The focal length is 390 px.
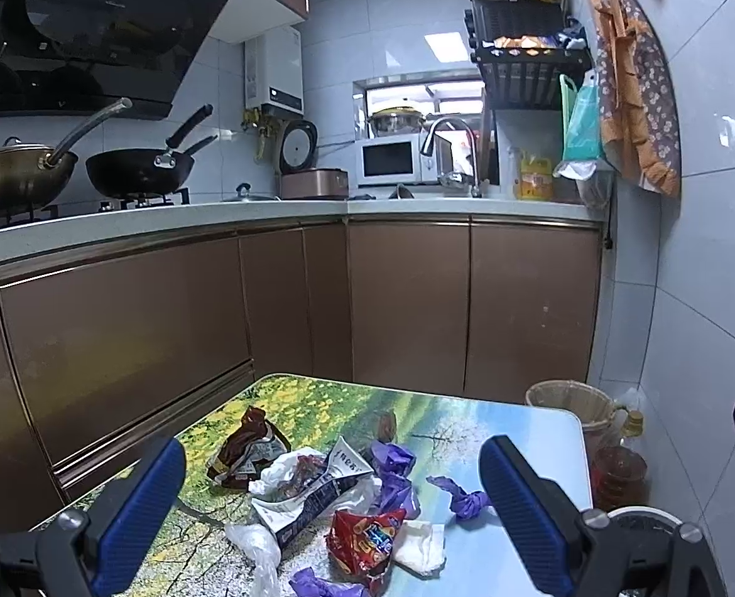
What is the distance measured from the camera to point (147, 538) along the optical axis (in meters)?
0.071

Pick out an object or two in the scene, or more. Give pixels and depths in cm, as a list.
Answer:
- white tissue [421, 544]: 30.8 cm
- brown wrapper [245, 450]: 41.5 cm
- red snack bag [364, 541]: 29.0 cm
- dark carton [314, 503]: 34.2 cm

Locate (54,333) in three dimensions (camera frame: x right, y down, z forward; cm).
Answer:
(-46.8, 4.3, 43.8)

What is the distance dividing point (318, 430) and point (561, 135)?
1.657 meters

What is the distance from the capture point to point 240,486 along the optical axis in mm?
404

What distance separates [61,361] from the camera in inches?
17.72

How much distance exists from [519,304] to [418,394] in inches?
28.90

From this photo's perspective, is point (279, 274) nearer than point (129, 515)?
No

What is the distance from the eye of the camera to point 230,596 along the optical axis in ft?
0.810

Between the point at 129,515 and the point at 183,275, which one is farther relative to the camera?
the point at 183,275

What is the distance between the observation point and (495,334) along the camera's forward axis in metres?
1.277

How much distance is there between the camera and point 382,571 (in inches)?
10.60

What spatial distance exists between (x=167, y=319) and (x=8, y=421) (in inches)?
14.38

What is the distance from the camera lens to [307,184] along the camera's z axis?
1686 mm

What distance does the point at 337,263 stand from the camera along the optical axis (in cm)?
134.1

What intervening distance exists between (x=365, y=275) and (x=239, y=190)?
588 millimetres

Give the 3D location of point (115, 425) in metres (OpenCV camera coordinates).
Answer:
(-0.437, 0.217, 0.543)

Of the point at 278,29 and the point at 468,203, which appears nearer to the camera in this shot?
the point at 468,203
